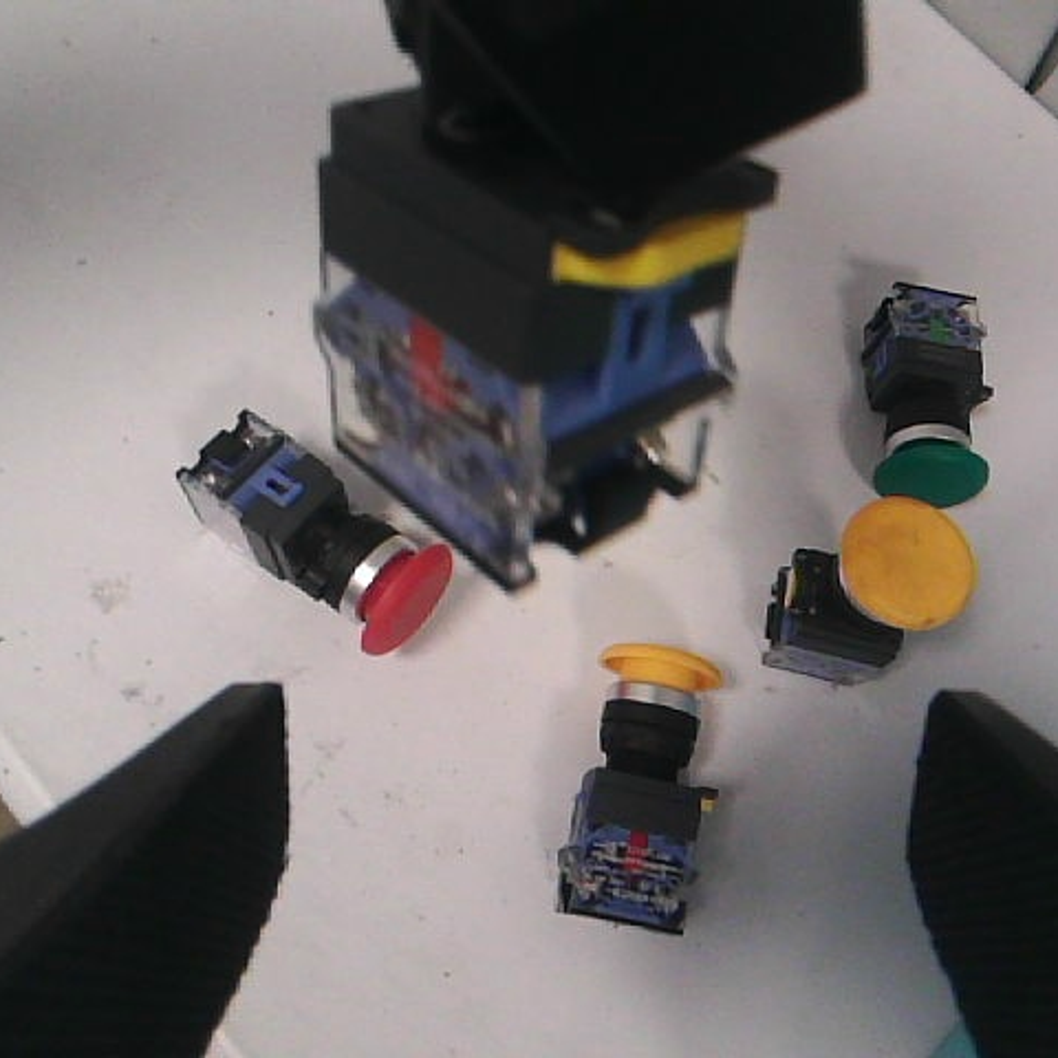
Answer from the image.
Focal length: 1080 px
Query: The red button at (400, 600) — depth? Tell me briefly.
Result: Approximately 0.309 m.
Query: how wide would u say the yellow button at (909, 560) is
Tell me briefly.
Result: 0.039 m wide.
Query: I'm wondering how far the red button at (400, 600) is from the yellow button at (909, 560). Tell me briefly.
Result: Straight line: 0.144 m.
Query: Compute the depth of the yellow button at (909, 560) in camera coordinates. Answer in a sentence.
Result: The yellow button at (909, 560) sits about 0.302 m away.
